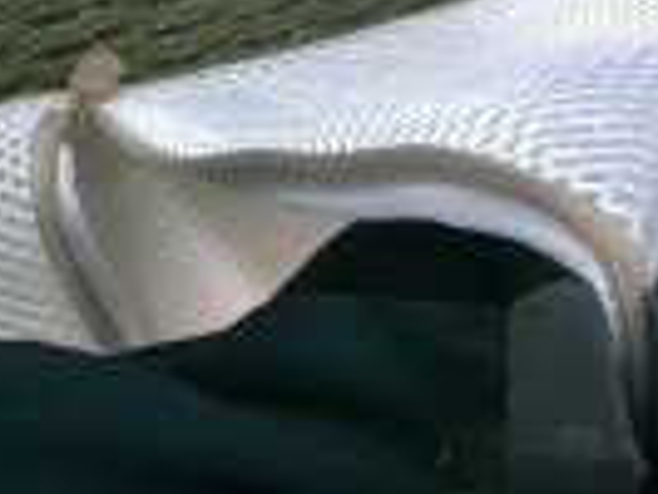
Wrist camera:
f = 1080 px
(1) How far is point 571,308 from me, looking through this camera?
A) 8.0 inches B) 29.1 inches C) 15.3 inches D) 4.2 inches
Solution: D
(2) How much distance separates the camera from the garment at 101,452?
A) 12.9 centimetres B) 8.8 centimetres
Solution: A
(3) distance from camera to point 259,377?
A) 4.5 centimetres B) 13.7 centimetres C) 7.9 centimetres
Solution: B
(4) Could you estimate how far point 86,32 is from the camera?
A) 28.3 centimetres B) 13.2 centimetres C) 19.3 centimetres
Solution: A
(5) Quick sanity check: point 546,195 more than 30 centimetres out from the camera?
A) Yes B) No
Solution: B
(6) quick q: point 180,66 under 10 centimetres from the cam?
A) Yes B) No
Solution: B
